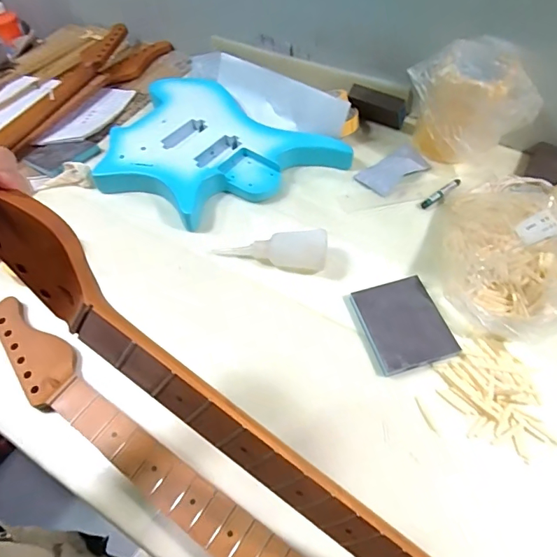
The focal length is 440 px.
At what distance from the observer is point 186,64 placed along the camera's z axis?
987 mm

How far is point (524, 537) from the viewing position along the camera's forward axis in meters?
0.435

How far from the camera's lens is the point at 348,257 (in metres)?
0.632

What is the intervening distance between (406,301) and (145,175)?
45.0cm

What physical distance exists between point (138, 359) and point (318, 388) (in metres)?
0.263

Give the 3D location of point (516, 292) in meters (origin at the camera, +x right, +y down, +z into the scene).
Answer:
(0.305, 0.018, 0.563)

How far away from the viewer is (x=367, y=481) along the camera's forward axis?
0.469m

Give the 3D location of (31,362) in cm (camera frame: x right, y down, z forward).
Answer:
(-30.9, 10.5, 54.8)

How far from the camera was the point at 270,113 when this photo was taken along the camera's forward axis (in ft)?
2.704

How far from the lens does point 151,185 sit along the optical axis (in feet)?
2.353

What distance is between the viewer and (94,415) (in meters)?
0.497

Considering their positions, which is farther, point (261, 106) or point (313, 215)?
point (261, 106)

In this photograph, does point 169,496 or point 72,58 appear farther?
point 72,58

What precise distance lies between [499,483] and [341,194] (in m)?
0.450

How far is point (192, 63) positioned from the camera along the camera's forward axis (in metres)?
0.962

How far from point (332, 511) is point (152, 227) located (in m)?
0.522

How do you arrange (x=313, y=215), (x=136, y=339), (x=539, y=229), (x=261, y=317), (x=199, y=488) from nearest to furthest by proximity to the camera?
(x=136, y=339)
(x=199, y=488)
(x=539, y=229)
(x=261, y=317)
(x=313, y=215)

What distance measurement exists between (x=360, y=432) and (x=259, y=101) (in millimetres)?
612

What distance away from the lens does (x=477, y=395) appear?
0.508 meters

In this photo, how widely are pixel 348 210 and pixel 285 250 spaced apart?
0.147 m

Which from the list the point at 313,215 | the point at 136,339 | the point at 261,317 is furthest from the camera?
the point at 313,215

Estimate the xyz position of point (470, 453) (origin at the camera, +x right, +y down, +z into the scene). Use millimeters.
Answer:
(212, 192, 482)

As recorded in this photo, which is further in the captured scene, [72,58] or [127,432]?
[72,58]
